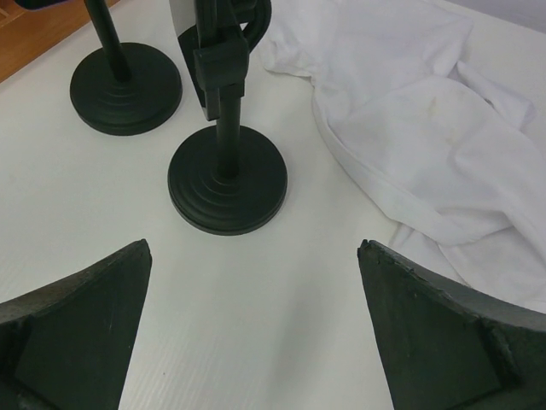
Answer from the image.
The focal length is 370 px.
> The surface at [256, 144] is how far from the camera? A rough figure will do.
~36 cm
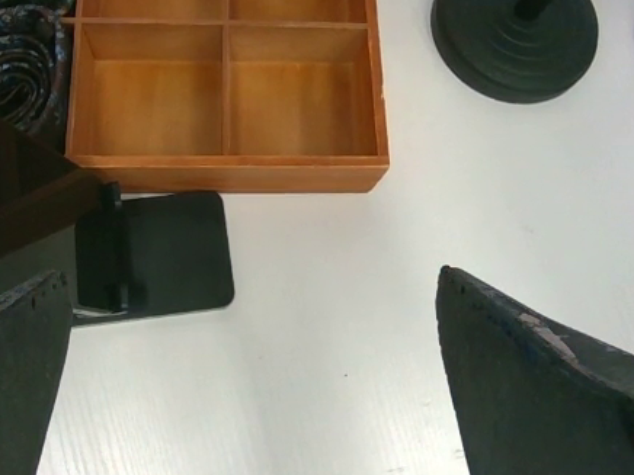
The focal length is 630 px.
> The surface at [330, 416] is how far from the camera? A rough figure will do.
~36 cm
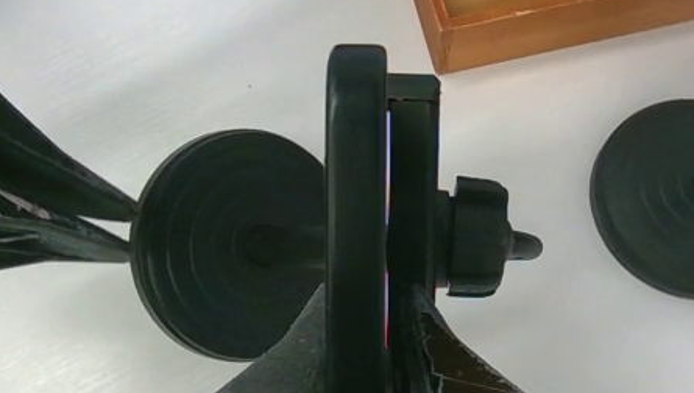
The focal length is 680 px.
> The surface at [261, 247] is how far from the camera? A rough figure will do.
~32 cm
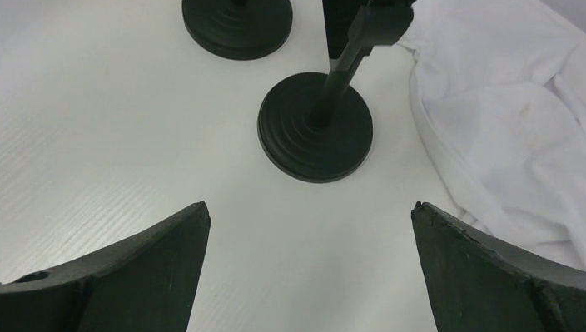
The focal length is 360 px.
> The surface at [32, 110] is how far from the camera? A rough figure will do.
~32 cm
